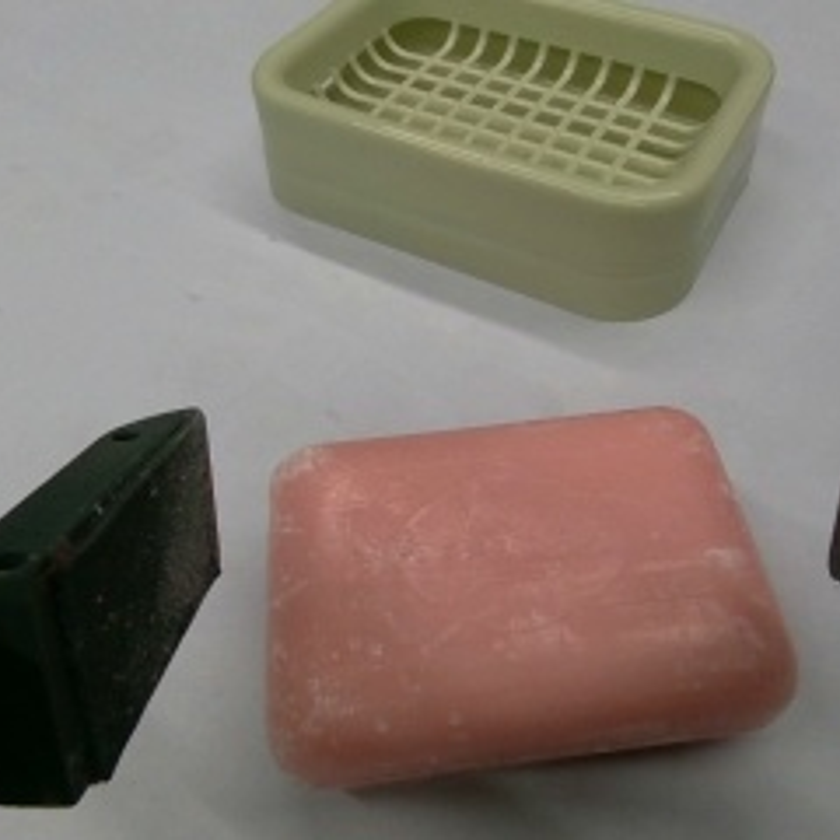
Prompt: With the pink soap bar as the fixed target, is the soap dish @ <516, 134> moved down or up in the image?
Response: down

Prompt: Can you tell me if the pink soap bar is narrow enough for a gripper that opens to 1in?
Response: No

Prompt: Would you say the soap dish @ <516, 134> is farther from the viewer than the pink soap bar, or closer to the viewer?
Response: farther

